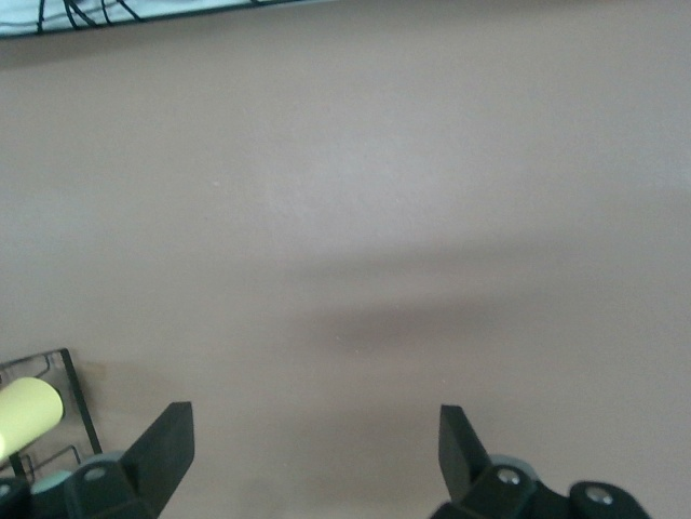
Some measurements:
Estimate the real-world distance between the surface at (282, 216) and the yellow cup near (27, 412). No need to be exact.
38 cm

